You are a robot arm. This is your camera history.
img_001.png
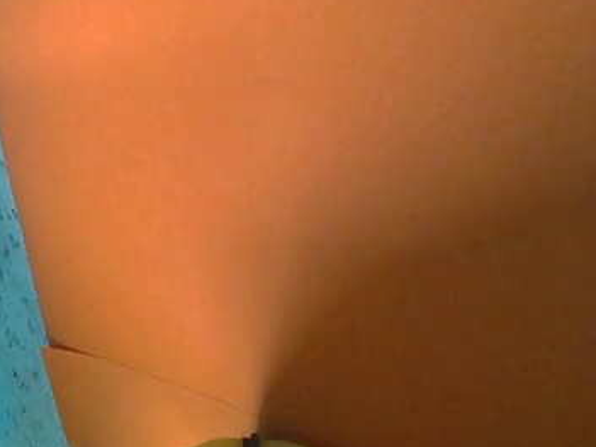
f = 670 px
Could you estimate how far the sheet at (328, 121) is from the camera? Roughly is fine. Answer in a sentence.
In this image, the depth of the sheet at (328, 121) is roughly 76 millimeters.

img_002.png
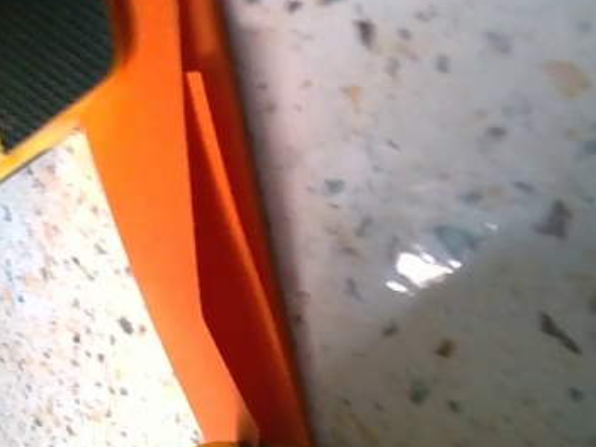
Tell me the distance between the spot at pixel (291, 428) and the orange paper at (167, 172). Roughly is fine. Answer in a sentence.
The estimated distance from the orange paper at (167, 172) to the spot at pixel (291, 428) is 37 millimeters.

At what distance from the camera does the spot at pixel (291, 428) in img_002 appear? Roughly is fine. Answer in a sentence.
The spot at pixel (291, 428) in img_002 has a depth from the camera of 85 millimeters.

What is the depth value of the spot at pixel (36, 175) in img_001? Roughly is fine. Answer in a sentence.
The spot at pixel (36, 175) in img_001 appears at a camera distance of 121 millimeters.

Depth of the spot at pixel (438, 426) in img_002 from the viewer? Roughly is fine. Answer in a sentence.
The spot at pixel (438, 426) in img_002 has a depth from the camera of 71 millimeters.

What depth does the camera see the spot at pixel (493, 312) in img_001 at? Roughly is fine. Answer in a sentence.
Looking through the camera, the spot at pixel (493, 312) in img_001 is about 68 millimeters away.

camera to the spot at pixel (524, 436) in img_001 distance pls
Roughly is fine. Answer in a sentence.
From where the picture was taken, the spot at pixel (524, 436) in img_001 is about 69 millimeters away.

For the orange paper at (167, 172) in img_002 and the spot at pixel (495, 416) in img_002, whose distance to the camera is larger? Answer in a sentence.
In terms of distance to the camera, between the orange paper at (167, 172) in img_002 and the spot at pixel (495, 416) in img_002 the larger belongs to the orange paper at (167, 172) in img_002.

